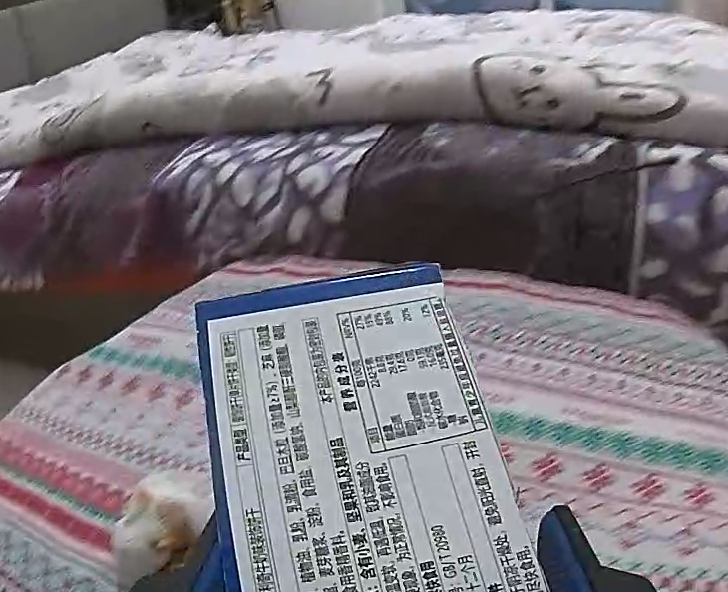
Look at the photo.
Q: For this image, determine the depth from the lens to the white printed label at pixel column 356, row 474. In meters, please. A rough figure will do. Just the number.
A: 0.11
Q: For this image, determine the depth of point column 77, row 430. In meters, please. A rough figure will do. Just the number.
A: 0.41
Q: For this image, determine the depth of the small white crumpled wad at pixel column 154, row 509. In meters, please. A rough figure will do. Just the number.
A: 0.29
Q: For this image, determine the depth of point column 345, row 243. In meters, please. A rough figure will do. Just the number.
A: 0.58
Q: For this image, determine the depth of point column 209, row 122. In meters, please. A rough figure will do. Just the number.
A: 0.75
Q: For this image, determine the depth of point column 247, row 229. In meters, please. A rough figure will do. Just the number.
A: 0.63
